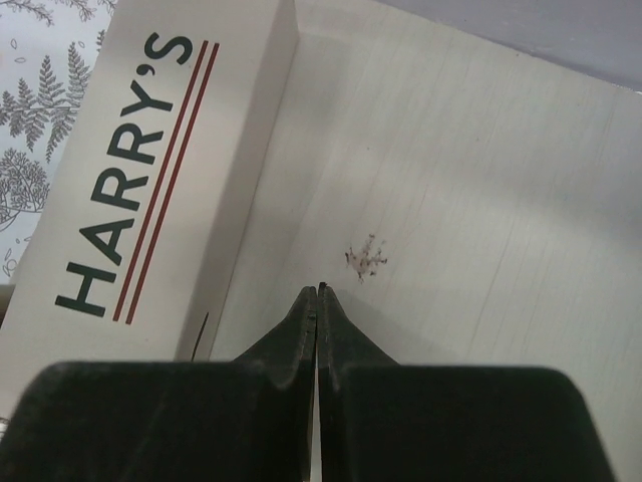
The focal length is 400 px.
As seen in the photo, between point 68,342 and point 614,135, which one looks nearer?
point 68,342

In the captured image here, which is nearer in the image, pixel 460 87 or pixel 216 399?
pixel 216 399

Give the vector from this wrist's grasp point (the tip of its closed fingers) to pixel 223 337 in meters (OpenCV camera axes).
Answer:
(-0.037, 0.017, 0.005)

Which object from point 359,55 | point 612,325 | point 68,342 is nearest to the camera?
point 68,342

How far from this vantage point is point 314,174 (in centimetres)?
16.1

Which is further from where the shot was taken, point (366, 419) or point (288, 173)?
point (288, 173)

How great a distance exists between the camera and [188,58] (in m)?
0.131

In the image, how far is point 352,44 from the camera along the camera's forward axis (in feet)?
0.559

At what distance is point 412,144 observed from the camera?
162mm

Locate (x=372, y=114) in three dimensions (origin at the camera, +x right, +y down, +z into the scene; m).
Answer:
(0.021, -0.054, 0.164)

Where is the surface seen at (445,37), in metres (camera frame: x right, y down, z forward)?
(0.054, -0.090, 0.169)

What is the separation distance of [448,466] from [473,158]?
0.151m

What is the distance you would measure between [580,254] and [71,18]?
31.2cm

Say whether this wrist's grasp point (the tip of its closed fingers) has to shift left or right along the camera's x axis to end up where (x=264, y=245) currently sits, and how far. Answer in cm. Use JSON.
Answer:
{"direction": "left", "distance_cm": 2.1}

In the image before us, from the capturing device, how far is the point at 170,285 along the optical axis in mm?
121

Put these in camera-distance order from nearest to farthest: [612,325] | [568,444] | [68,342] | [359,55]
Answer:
1. [568,444]
2. [68,342]
3. [612,325]
4. [359,55]

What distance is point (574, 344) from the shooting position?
0.149 m

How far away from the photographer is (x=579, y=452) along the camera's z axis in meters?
0.029

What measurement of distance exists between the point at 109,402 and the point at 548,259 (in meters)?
0.162

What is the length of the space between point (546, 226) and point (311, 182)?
95 millimetres

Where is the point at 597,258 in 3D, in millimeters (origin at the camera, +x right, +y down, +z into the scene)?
(108, 5, 153)

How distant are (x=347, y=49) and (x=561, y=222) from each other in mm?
114

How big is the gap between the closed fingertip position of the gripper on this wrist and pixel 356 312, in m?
0.017

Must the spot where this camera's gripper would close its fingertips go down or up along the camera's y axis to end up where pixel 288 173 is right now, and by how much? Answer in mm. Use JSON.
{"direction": "up", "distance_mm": 48}

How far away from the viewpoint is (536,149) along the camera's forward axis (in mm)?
160

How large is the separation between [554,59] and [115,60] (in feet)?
0.780

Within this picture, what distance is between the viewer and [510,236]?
0.155m
